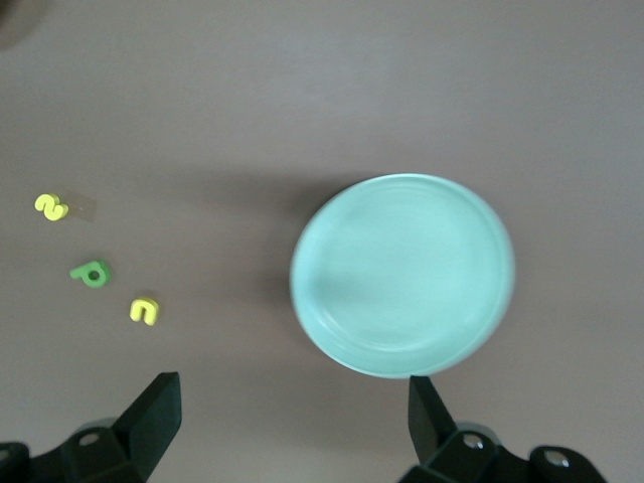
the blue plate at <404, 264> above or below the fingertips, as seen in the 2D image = above
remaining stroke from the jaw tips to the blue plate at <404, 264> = 21.0 centimeters
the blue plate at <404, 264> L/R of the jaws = right
